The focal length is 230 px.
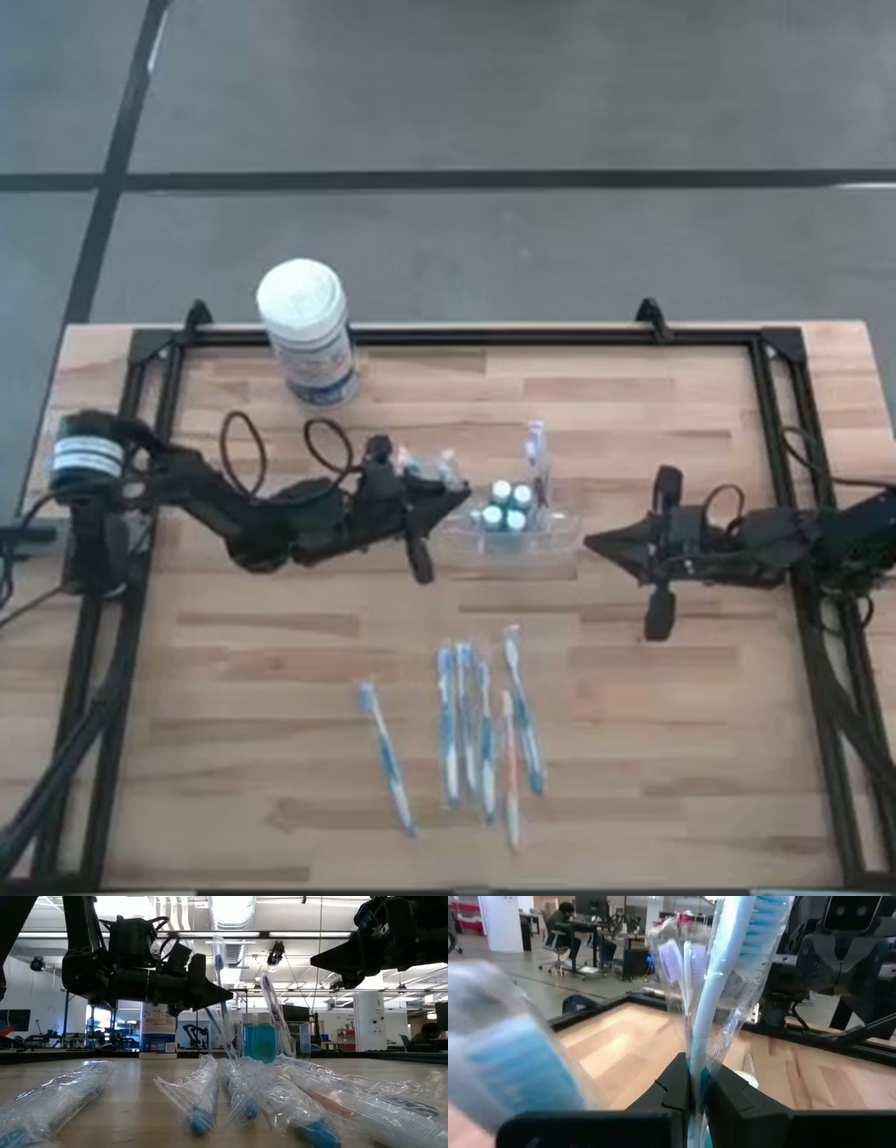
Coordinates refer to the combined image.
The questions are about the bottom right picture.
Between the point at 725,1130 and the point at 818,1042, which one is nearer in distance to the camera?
the point at 725,1130

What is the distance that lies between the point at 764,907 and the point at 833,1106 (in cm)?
35.3

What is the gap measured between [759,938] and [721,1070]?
0.05 metres

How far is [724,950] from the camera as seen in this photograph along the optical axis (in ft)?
0.24

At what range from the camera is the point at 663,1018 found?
1.962ft

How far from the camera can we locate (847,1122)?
0.04 metres

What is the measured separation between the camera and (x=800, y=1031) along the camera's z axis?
546 mm

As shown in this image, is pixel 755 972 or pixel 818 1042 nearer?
pixel 755 972

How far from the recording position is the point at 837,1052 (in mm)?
499

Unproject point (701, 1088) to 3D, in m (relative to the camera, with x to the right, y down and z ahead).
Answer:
(0.010, 0.024, 0.085)

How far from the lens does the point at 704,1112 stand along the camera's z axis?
8.9 cm

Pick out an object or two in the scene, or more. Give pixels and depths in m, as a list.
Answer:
- wrapped toothbrush [717, 1001]: 0.077 m

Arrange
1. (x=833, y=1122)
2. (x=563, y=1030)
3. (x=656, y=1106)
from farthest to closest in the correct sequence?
1. (x=563, y=1030)
2. (x=656, y=1106)
3. (x=833, y=1122)

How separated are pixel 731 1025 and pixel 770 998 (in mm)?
474

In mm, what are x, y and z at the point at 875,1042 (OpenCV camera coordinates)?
(472, 42, 525)

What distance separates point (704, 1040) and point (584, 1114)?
0.05 m

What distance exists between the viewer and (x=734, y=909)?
6.9cm

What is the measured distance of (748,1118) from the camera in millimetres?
53
